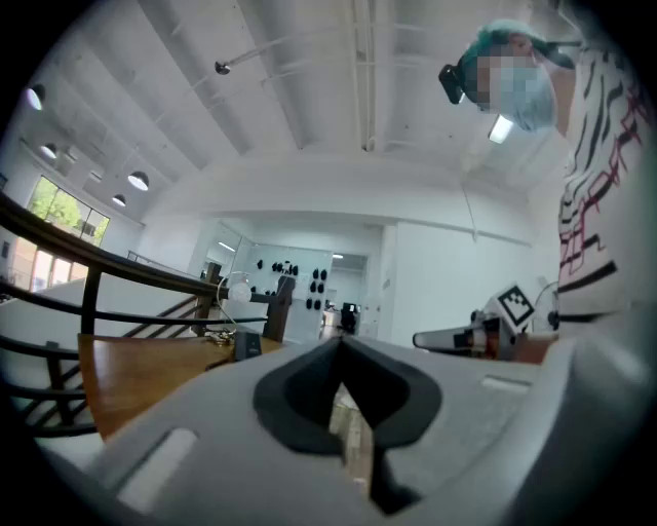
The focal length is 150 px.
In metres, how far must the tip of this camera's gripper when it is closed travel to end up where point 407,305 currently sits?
1.720

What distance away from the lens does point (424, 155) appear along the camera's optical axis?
209.5cm

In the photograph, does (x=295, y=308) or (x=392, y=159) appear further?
(x=295, y=308)

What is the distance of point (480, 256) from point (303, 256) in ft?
12.489

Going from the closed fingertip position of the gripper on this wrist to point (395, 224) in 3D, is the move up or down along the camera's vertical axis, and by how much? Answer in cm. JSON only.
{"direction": "up", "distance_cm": 55.6}

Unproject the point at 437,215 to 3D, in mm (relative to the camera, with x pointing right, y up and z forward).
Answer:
(1337, 612, 1785)

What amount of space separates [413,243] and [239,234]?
14.214 feet

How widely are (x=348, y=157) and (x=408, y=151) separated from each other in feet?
3.331

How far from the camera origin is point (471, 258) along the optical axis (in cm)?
159.8

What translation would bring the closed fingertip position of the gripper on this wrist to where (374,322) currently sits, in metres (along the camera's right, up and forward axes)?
(0.675, -1.038, 2.533)

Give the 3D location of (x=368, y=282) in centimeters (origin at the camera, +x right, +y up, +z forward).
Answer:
(76.6, -49.3, 366.5)

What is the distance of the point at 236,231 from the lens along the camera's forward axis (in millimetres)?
3810

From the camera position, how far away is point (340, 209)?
199.8 centimetres

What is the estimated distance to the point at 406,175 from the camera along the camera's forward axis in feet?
6.697

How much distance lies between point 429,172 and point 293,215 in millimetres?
2235

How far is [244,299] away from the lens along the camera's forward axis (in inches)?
32.42

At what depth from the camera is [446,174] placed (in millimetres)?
1967

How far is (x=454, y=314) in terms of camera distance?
1466 millimetres

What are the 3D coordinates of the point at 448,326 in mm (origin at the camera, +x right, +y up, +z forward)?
(1254, -727, 1445)

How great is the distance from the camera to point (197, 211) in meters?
2.564

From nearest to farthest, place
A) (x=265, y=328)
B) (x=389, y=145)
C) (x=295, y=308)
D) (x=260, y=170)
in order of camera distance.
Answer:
(x=265, y=328)
(x=389, y=145)
(x=260, y=170)
(x=295, y=308)

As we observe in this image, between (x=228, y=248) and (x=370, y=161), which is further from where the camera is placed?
(x=228, y=248)

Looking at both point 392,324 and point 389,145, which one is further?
point 389,145

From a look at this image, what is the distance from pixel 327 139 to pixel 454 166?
2273mm

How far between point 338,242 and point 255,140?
3137 millimetres

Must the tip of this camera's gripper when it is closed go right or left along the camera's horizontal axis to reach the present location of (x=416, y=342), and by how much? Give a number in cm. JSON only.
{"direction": "right", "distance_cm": 13.1}

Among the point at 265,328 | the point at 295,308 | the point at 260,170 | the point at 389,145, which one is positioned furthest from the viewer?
the point at 295,308
